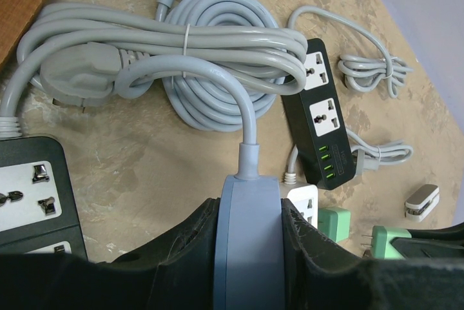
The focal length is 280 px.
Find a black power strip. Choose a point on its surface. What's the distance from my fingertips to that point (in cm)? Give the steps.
Where the fingertips would meet: pixel (250, 204), depth ≈ 14.8 cm
Black power strip: pixel (311, 106), depth ≈ 28.3 cm
Ahead = object depth - fingertip depth = 28.3 - 14.8 = 13.5 cm
Right of the fingertips ≈ 5.5 cm
Down from the fingertips ≈ -7.7 cm
Total distance = √(ahead² + right² + down²) = √(13.5² + 5.5² + (-7.7)²) = 16.5 cm
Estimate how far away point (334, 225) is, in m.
0.344
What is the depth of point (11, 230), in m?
0.148
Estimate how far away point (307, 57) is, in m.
0.278
